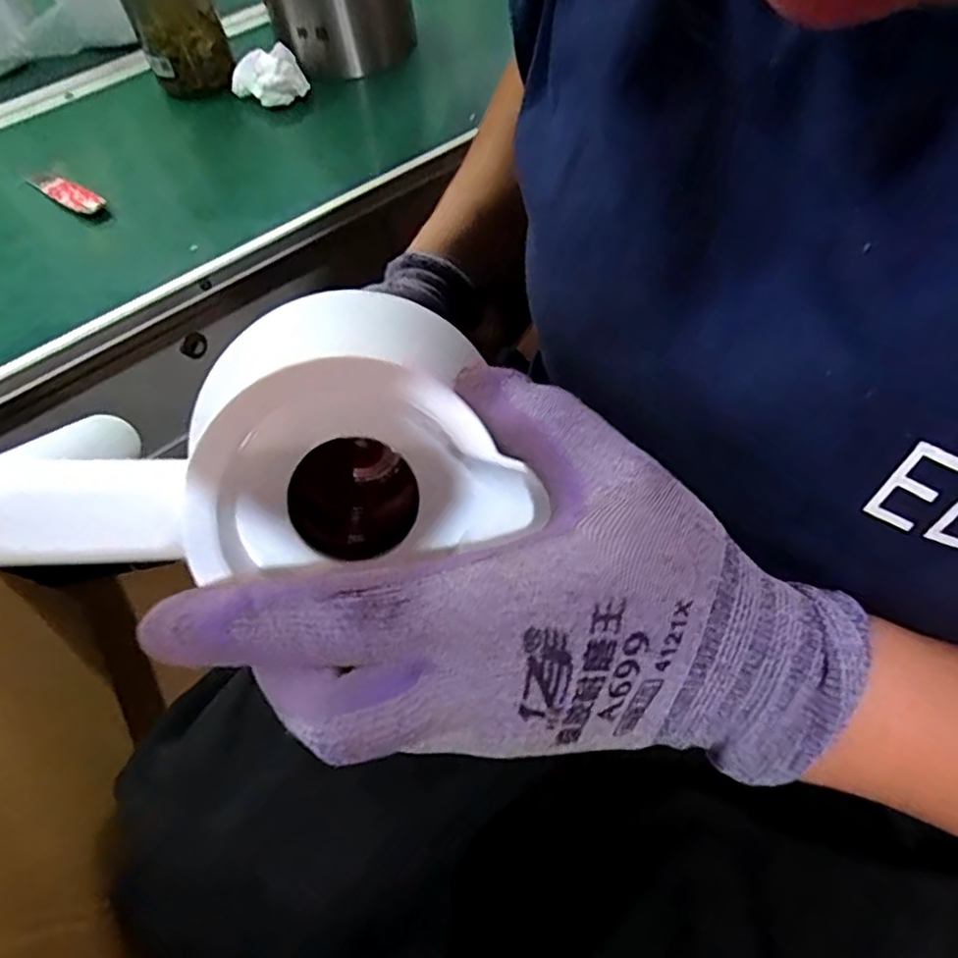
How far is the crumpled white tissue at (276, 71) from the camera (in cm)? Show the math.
Edges: (232, 93), (295, 58)
Actual size ≈ 6.4 cm
Size in the image = √((295 − 232)² + (93 − 58)²) = 72 px
Focal length ≈ 630 px
Distance = focal length × actual size / size in the image = 630 × 6.4 / 72 = 56.0 cm
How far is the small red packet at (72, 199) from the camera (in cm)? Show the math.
Edges: (44, 180), (100, 211)
Actual size ≈ 5.2 cm
Size in the image = √((100 − 44)² + (211 − 180)²) = 64 px
Distance = focal length × actual size / size in the image = 630 × 5.2 / 64 = 51.2 cm
